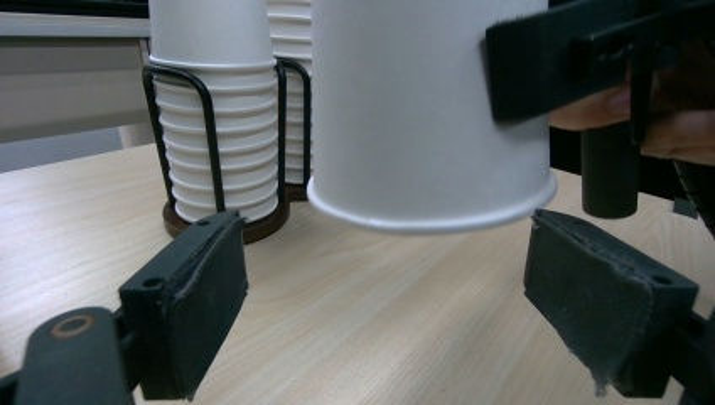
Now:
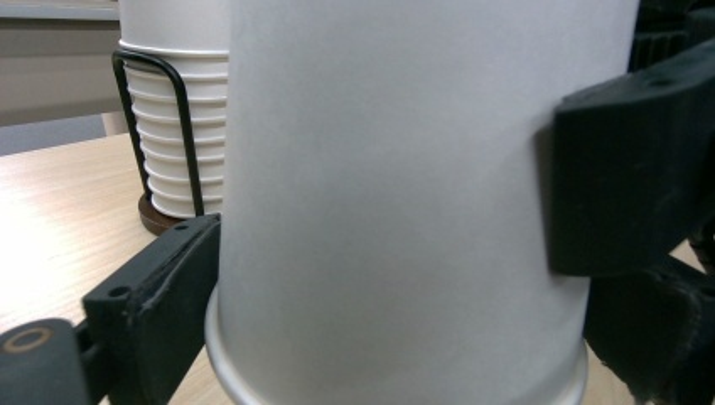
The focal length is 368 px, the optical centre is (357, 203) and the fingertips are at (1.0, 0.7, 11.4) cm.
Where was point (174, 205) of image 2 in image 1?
[197, 212]
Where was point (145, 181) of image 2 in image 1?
[170, 189]
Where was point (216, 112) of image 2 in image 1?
[240, 122]
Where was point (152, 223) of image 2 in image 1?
[176, 230]
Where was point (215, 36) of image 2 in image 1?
[241, 49]
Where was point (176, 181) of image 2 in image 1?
[200, 189]
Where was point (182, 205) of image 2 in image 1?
[205, 211]
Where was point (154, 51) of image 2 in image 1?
[182, 65]
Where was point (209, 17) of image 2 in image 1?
[236, 31]
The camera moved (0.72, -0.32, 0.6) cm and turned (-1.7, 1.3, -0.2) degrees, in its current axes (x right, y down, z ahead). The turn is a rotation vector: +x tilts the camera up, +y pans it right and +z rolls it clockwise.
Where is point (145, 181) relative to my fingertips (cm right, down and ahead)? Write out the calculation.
In image 1: (170, 189)
Lens distortion: small
Corrected for the turn = (170, 189) rotated by (1.7, -1.3, 0.2) degrees = (159, 177)
Parallax in x = 159 - 145 = 14 px
Pixels from centre = 159 - 357 = -198 px
Depth = (focal length * move right - pixels from centre * move ahead) / parallax = (368 * 0.72 - (-198) * 0.6) / 14 = (264.96 - (-118.8)) / 14 = 383.76 / 14 = 27.4 cm
Right of the camera = (x - centre x) * depth / focal length = (145 - 357) * 27.4 / 368 = -15.8 cm
Down from the camera = (y - centre y) * depth / focal length = (181 - 203) * 27.4 / 368 = -1.6 cm
From the fingertips = (right, down, depth) - fingertips = (-15.8, -1.6, 27.4) - (1.0, 0.7, 11.4) = (-16.8, -2.3, 16.0) cm
If I closed now, would that point be between the fingertips? no
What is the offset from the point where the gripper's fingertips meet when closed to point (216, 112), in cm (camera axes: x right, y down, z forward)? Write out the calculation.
In image 1: (240, 122)
Lens distortion: small
Corrected for the turn = (240, 122) rotated by (1.7, -1.3, 0.2) degrees = (230, 109)
Parallax in x = 230 - 216 = 14 px
Pixels from centre = 230 - 357 = -127 px
Depth = (focal length * move right - pixels from centre * move ahead) / parallax = (368 * 0.72 - (-127) * 0.6) / 14 = (264.96 - (-76.2)) / 14 = 341.16 / 14 = 24.4 cm
Right of the camera = (x - centre x) * depth / focal length = (216 - 357) * 24.4 / 368 = -9.3 cm
Down from the camera = (y - centre y) * depth / focal length = (112 - 203) * 24.4 / 368 = -6.0 cm
From the fingertips = (right, down, depth) - fingertips = (-9.3, -6.0, 24.4) - (1.0, 0.7, 11.4) = (-10.3, -6.7, 13.0) cm
If I closed now, would that point be between the fingertips? no
